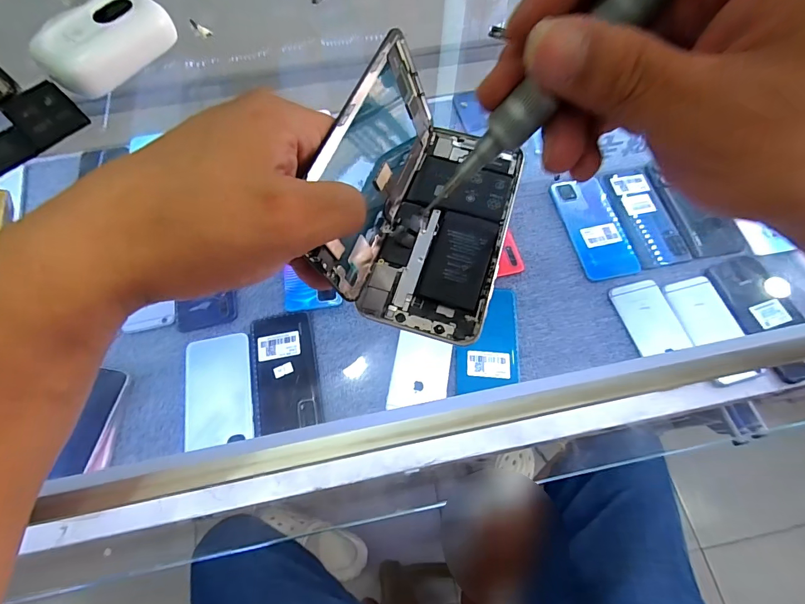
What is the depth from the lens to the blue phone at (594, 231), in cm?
56.7
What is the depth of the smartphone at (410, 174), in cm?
21.6
